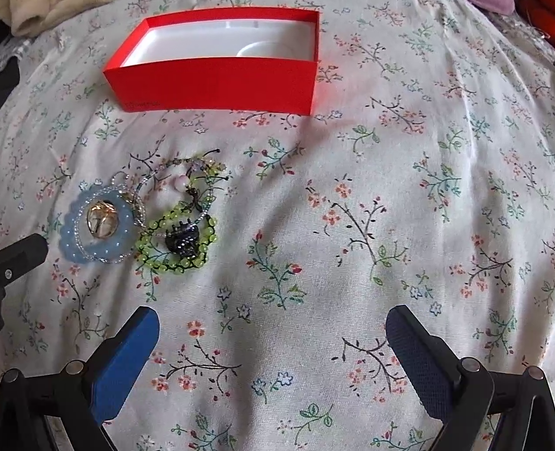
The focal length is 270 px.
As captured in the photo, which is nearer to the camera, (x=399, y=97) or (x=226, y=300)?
(x=226, y=300)

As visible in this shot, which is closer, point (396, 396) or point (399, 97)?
point (396, 396)

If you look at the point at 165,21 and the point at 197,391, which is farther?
the point at 165,21

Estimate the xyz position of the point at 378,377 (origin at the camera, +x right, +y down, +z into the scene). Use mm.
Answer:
(61, 91, 136)

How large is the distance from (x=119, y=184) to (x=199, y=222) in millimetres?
85

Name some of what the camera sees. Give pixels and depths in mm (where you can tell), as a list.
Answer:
- light blue bead bracelet [70,237]
- green bead bracelet [152,260]
- open red box [213,86]: 190 mm

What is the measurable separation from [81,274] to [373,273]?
0.21m

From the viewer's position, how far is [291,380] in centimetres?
13.6

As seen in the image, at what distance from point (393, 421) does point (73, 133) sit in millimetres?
365

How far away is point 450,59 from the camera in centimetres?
23.5

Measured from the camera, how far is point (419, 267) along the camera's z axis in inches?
6.43

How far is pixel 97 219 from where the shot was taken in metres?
0.18

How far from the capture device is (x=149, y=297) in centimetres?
15.7

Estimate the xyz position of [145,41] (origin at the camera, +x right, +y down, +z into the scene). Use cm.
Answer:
(-13.4, -18.9, 20.4)

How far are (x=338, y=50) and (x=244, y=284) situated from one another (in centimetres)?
25.2

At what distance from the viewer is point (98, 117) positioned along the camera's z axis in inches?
8.18

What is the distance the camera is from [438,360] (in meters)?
0.06

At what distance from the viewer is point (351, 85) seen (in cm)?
22.2
